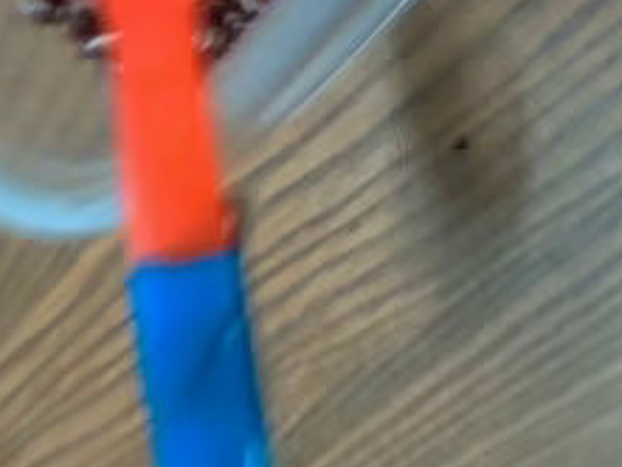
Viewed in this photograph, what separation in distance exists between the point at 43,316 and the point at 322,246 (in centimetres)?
10.5

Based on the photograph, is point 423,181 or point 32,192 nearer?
point 32,192

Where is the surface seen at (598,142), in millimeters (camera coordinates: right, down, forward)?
(58, -18, 186)

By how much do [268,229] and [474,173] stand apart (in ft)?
0.18

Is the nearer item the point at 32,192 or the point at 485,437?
the point at 32,192

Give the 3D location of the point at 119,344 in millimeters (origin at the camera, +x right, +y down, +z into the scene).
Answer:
(-57, 34, 272)

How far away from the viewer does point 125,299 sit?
26.3 cm

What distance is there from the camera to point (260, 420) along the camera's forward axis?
134mm

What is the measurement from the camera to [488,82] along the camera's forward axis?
19.1 cm

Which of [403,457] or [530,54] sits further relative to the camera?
[403,457]

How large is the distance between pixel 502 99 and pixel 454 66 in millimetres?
12

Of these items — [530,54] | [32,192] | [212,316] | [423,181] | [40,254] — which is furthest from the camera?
[40,254]

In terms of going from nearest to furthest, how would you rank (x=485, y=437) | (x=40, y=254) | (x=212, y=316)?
(x=212, y=316), (x=485, y=437), (x=40, y=254)

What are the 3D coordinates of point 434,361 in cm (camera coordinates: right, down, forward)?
(3.0, 3.2, 22.5)

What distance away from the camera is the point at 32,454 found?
1.037 ft

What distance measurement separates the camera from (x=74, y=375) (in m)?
0.29

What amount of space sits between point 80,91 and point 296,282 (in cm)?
7.5

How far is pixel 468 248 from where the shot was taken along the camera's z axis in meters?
0.21

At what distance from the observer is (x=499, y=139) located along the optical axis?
0.639 feet

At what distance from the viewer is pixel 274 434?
25.9 centimetres

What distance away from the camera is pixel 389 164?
0.21 metres

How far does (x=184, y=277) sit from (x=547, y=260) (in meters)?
0.10

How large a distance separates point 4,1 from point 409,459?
0.16 m
